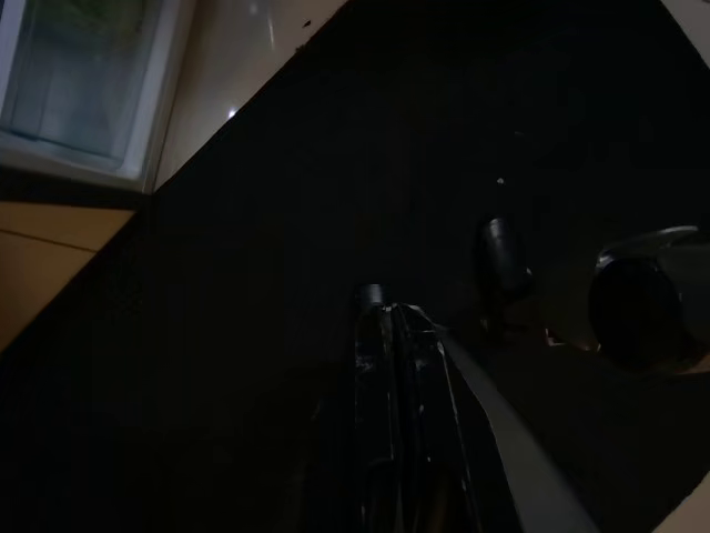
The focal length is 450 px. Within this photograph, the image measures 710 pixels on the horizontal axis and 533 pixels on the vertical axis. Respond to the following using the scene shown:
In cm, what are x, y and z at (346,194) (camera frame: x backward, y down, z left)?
(-66.7, -11.0, 1.3)

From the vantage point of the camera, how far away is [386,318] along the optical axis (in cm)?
9.6

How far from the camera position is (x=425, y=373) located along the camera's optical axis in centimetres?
7.6

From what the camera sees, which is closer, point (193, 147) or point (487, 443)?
point (487, 443)

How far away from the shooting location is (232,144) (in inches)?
25.80

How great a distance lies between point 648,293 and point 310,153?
49.8 centimetres

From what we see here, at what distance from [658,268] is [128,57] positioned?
23.78 inches

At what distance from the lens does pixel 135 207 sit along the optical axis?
0.649 m

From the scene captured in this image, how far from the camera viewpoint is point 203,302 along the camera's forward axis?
0.675m

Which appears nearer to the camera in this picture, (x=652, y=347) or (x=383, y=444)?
(x=383, y=444)

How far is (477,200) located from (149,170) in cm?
48.6

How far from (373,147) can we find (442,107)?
0.121 metres

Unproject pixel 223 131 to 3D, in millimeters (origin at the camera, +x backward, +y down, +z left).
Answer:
(-652, -201, 195)

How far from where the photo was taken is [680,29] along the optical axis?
2.354ft

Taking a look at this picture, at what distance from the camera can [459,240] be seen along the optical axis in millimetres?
679

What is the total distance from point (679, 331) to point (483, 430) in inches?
10.10

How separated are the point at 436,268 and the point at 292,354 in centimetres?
25.9

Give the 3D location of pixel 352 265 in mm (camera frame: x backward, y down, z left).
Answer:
(-675, -3, 5)

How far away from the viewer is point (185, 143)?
64.4cm

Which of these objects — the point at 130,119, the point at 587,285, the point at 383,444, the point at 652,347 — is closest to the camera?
the point at 383,444

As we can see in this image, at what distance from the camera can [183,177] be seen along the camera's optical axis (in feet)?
2.143

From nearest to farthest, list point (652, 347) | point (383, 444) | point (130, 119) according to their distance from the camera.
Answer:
point (383, 444), point (652, 347), point (130, 119)
